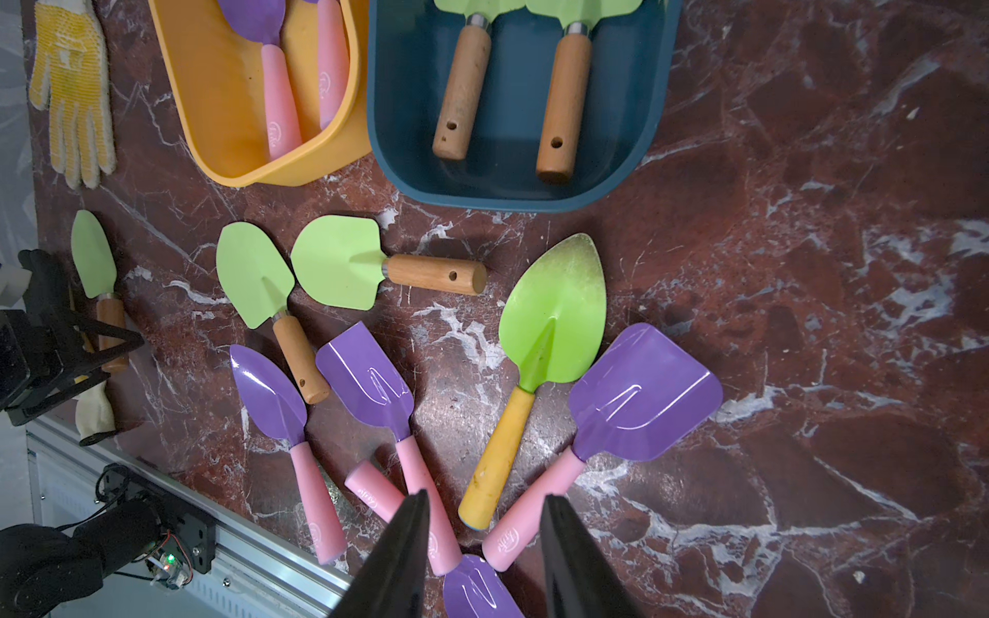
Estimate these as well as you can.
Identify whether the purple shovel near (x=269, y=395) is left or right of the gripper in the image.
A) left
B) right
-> A)
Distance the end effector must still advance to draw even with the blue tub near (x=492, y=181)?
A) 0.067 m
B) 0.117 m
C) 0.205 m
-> C)
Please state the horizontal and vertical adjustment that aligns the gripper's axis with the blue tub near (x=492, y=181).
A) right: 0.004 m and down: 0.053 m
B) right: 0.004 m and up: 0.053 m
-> B)
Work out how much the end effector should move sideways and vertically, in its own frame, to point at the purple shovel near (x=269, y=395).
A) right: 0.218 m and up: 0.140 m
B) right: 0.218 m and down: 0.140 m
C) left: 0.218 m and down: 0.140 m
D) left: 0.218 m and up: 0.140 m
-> C)
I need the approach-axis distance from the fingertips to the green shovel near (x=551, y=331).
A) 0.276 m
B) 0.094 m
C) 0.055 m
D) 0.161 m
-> D)
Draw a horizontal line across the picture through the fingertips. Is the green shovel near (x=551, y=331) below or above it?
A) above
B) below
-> A)
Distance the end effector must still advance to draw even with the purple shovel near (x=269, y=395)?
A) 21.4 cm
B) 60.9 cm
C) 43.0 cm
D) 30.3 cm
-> A)
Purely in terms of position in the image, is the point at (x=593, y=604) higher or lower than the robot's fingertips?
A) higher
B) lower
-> B)
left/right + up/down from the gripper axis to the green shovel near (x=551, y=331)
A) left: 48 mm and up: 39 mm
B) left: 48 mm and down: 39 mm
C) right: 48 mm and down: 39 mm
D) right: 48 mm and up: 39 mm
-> C)
